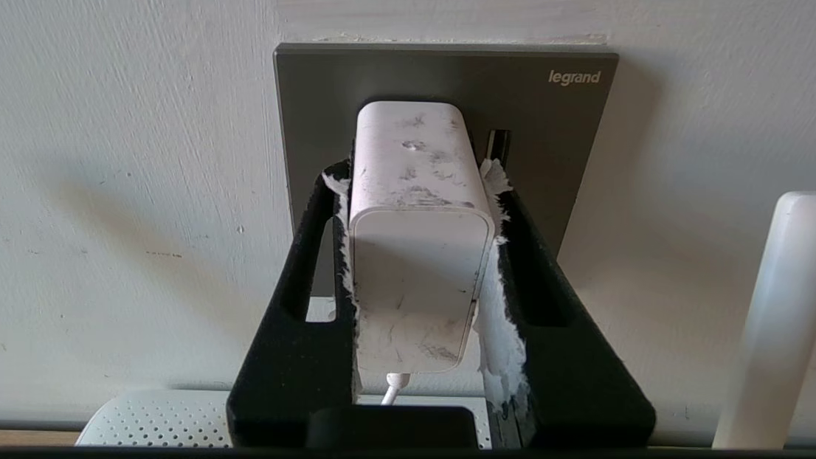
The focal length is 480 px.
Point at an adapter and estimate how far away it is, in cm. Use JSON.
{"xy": [420, 253], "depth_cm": 10.1}
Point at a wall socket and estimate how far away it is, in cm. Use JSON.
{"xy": [559, 119], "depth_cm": 13.9}
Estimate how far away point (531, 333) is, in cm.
7.7
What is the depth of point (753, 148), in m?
0.153
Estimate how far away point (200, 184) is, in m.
0.164
